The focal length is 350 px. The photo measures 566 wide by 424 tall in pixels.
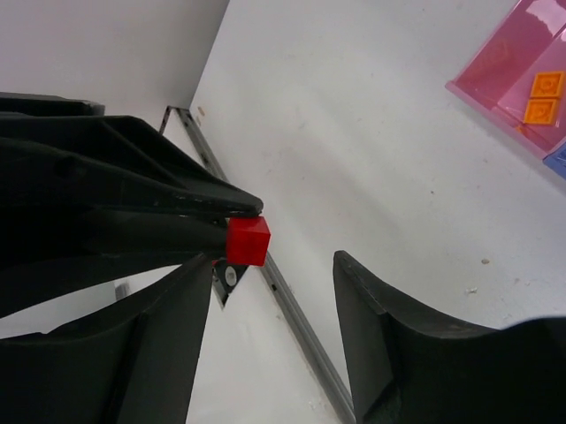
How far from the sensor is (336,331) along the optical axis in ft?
1.273

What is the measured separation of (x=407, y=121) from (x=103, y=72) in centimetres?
55.2

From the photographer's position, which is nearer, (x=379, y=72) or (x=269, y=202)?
(x=379, y=72)

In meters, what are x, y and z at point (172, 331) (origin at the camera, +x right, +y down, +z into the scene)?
(-0.031, 0.033, 0.097)

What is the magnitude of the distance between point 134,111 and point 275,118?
380 mm

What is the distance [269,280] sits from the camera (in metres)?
0.480

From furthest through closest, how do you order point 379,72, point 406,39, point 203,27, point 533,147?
1. point 203,27
2. point 379,72
3. point 406,39
4. point 533,147

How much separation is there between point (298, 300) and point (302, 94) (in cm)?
25.4

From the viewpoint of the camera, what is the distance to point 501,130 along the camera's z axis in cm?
26.1

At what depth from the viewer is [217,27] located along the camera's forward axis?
658mm

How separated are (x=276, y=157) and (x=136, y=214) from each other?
1.089 ft

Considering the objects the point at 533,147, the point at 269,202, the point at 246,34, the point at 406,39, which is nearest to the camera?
the point at 533,147

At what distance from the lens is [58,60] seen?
567mm

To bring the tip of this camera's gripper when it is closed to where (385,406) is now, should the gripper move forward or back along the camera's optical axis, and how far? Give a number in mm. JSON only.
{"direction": "back", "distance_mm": 75}

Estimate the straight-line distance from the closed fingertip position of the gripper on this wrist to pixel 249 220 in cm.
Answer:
2.1

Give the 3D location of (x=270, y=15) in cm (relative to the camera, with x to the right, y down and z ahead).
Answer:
(-2.0, -27.1, 47.2)

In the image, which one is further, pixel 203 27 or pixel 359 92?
pixel 203 27

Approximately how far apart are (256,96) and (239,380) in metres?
0.427

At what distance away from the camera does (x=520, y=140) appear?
0.252m

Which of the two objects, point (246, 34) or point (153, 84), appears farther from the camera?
point (153, 84)

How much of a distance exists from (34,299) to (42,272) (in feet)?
0.036

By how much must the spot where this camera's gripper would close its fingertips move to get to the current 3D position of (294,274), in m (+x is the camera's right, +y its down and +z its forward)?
(0.017, 0.056, 0.291)

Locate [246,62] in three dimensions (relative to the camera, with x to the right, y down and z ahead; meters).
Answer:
(-0.057, -0.226, 0.516)

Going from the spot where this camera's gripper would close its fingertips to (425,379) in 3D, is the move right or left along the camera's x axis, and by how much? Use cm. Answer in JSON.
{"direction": "right", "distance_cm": 2.7}

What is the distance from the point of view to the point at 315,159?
1.346 ft

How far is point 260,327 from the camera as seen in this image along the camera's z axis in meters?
0.491

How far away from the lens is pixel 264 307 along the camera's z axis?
1.588 feet
